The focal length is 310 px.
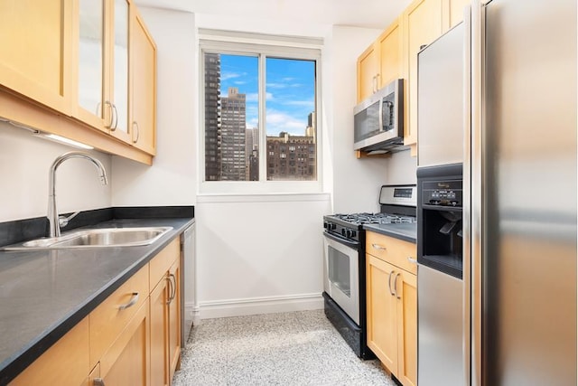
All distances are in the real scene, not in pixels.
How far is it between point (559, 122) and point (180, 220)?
2.26 m

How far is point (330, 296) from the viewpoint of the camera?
2525 millimetres

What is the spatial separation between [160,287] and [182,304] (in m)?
0.65

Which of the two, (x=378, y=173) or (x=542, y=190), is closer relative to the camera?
(x=542, y=190)

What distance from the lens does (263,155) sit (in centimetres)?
301

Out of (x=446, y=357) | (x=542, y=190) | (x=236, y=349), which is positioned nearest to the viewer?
(x=542, y=190)

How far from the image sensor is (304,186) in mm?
3078

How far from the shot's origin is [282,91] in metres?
3.07

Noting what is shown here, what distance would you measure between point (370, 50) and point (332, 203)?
4.38 feet

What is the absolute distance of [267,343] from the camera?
220 centimetres

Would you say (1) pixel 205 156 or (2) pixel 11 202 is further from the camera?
(1) pixel 205 156

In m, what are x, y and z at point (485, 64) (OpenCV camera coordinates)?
(0.63, -0.41, 0.98)

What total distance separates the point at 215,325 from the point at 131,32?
7.19 ft

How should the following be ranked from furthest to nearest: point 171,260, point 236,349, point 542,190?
point 236,349
point 171,260
point 542,190

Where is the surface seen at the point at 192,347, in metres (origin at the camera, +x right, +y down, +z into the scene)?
(-0.67, 1.08, 2.14)

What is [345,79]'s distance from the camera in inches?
110

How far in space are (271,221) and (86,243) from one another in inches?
57.7

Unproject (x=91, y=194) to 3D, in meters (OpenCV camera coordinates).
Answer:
(-1.37, 0.01, 2.12)

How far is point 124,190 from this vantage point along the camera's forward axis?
247 cm

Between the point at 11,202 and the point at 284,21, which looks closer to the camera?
the point at 11,202

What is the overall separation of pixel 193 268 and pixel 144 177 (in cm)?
84

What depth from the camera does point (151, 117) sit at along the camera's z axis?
2.38 metres

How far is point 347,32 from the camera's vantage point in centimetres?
281
